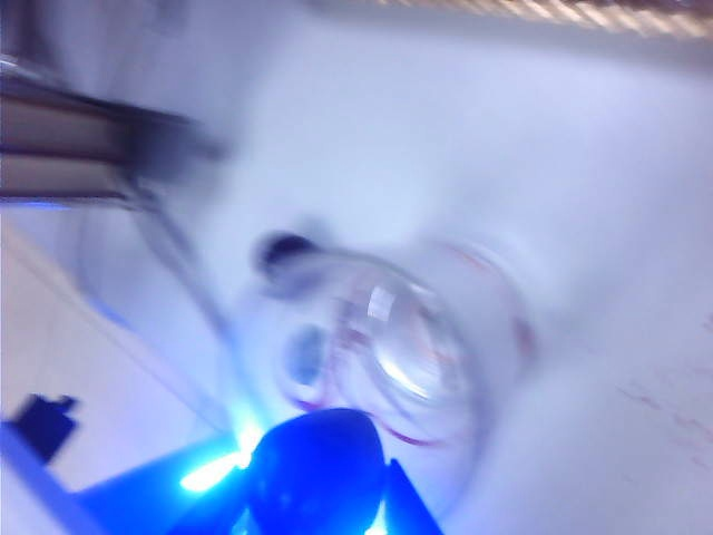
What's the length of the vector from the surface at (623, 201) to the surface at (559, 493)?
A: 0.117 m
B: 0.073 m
A

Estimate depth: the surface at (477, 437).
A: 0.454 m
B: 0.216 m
B

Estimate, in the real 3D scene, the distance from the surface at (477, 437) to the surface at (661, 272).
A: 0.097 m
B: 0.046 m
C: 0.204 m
A

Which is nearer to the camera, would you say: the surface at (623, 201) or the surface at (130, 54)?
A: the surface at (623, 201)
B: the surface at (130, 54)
A

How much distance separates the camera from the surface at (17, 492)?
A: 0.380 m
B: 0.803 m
A

